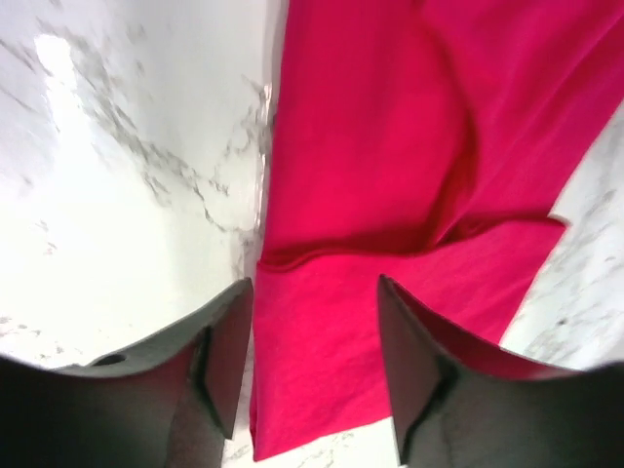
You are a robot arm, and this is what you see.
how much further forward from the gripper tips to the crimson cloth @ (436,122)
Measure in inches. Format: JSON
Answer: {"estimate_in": 3.8}
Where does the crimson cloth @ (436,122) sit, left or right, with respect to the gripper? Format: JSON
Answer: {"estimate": "right"}
